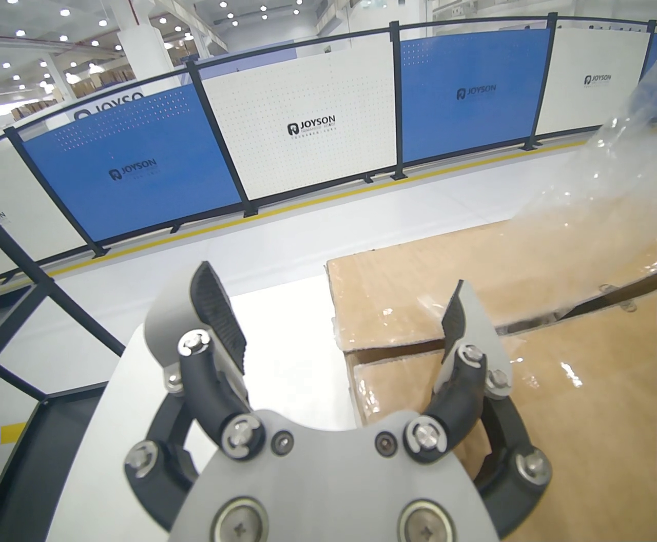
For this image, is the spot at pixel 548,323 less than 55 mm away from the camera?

no

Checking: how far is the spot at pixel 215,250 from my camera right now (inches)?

74 in

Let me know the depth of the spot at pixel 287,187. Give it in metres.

2.25 m

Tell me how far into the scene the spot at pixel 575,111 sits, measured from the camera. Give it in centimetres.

218 cm

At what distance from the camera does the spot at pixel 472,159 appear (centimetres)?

242 cm

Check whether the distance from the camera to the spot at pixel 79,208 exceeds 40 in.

yes

